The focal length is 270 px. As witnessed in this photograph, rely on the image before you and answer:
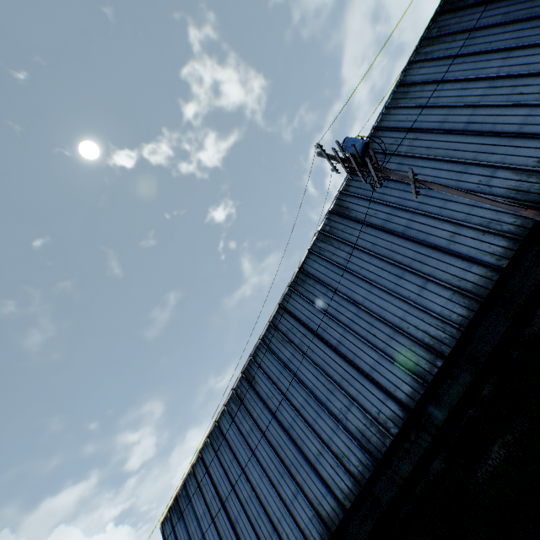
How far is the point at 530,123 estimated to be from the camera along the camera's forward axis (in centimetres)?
1180

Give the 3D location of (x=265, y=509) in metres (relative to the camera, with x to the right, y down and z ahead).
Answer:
(-0.27, 13.89, 15.68)

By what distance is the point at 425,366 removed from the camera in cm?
1215

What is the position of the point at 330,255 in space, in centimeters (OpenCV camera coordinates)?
(381, -93, 1705)

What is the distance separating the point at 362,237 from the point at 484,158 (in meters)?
6.54

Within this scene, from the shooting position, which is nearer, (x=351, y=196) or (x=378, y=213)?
(x=378, y=213)

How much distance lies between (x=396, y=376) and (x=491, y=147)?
11.6m

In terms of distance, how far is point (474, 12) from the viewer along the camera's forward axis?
14.7 m

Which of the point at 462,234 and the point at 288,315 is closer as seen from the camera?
the point at 462,234

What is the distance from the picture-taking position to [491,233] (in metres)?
11.8

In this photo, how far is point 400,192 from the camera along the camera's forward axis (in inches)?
590

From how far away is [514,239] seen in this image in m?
11.2

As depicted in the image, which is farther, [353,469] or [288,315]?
[288,315]

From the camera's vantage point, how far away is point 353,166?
1002 cm

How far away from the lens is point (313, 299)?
56.0 feet

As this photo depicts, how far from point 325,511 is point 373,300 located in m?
10.8

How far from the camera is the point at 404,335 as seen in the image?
13047mm

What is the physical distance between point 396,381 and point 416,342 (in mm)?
2057

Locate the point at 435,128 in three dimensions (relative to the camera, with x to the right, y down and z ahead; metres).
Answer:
(8.93, -7.61, 14.55)

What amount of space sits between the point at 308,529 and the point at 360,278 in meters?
13.3

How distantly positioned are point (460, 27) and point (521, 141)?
8.51 m
